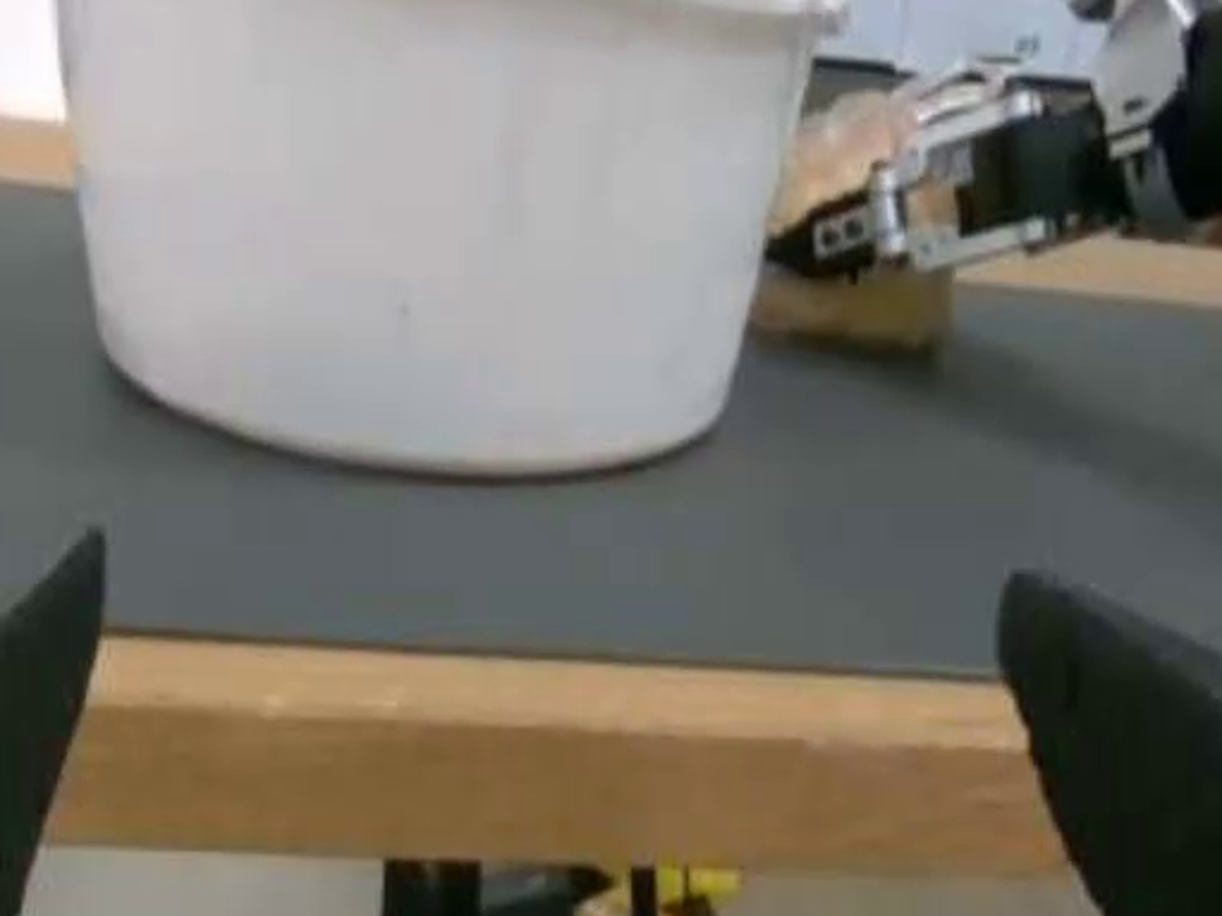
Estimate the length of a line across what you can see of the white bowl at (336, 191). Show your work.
True span ≈ 17.8 cm
Edge pixels: (82, 168), (761, 230)
Span in the image = sqrt((761 - 82)^2 + (230 - 168)^2) = 682 px
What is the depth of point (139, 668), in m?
0.22
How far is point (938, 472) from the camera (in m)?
0.35
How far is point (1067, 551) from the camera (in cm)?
30.8
